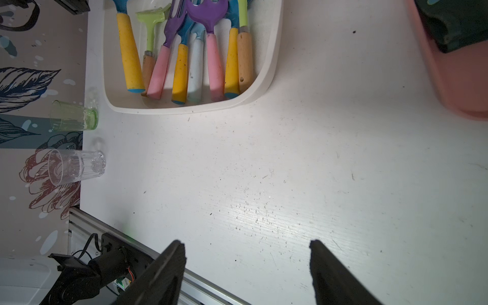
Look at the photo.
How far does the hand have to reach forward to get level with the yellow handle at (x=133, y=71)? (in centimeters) about 21.8 centimeters
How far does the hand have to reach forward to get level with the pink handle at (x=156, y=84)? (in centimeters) about 30.8 centimeters
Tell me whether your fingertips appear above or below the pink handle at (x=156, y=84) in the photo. below
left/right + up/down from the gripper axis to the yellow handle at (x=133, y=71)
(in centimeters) left by 17.2 centimeters, up by 7.2 centimeters
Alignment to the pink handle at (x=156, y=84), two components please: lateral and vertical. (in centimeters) left by 18.4 centimeters, up by 4.5 centimeters
